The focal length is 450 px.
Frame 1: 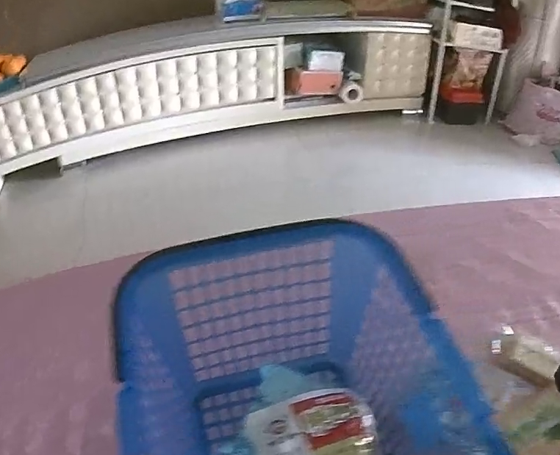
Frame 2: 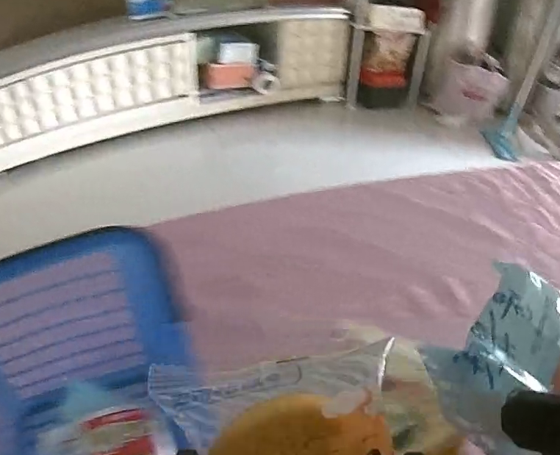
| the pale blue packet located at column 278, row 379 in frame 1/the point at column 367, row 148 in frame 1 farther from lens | the point at column 367, row 148 in frame 1 |
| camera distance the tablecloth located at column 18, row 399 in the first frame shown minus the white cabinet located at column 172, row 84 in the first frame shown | -1081 mm |
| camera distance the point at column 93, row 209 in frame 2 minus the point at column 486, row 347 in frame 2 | 1099 mm |
